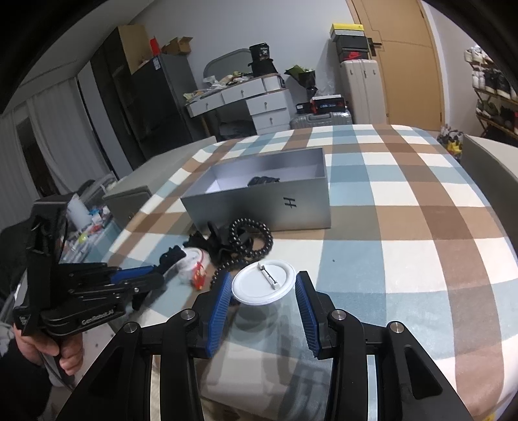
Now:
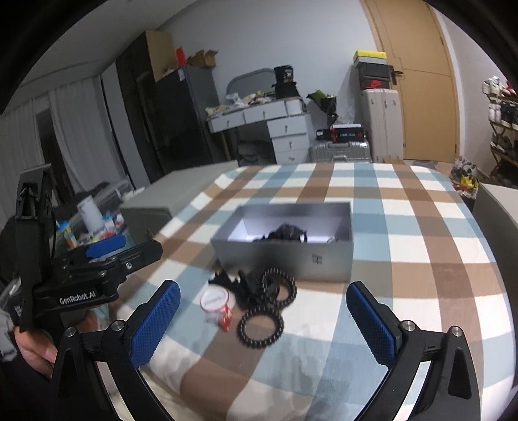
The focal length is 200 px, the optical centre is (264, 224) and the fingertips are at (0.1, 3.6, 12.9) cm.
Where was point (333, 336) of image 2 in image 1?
[316, 283]
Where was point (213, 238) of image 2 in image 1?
[184, 196]
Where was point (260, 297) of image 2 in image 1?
[231, 248]
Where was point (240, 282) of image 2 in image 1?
[211, 236]
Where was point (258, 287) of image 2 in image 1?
[229, 237]
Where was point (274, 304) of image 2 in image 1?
[247, 255]
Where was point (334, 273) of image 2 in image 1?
[312, 218]
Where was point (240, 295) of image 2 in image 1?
[212, 251]
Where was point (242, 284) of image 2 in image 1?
[212, 237]
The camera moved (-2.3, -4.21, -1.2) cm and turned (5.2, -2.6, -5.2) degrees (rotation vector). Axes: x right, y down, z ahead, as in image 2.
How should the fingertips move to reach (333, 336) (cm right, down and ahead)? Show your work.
Match in image 1: (316, 283)
Lens distortion: too large to triangulate
Depth ≈ 17.4 cm
Right of the camera ≈ 7.1 cm
Down from the camera ≈ 11.6 cm
Offset = (right, down, depth) - fingertips = (7.1, 11.6, 17.4) - (0.1, 3.6, 12.9) = (7.0, 8.0, 4.5) cm
Between the fingers? no
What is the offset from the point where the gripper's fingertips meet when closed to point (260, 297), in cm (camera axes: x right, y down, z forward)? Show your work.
Match in image 1: (231, 248)
Lens distortion: too large to triangulate
Depth ≈ 21.8 cm
Right of the camera ≈ -0.5 cm
Down from the camera ≈ 8.4 cm
Offset = (right, down, depth) - fingertips = (-0.5, 8.4, 21.8) - (0.1, 3.6, 12.9) = (-0.6, 4.8, 8.9) cm
Between the fingers? no
